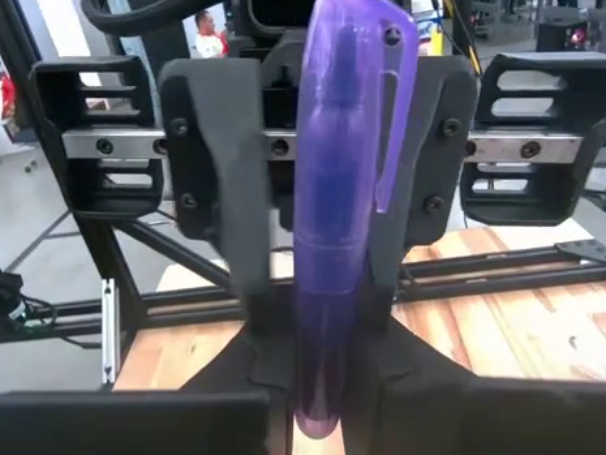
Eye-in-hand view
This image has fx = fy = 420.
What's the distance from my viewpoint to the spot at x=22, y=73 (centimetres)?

About 48.0 centimetres.

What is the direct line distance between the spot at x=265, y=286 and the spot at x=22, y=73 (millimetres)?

About 554 millimetres.

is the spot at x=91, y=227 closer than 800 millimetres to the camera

Yes.

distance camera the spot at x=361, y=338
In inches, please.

About 3.0 inches.

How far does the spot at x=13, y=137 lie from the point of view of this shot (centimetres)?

About 497.3 centimetres.

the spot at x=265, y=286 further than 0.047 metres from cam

Yes.

